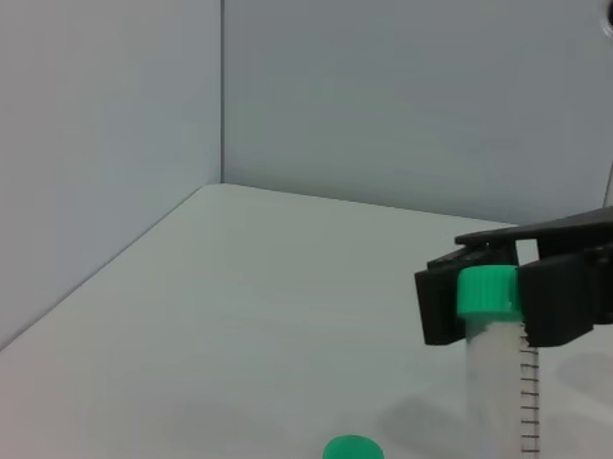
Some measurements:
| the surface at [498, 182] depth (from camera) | 31 in |
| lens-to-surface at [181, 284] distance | 25 in |
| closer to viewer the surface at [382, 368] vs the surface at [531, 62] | the surface at [382, 368] |
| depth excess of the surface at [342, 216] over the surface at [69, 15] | 9 in |
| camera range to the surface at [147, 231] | 28 in |
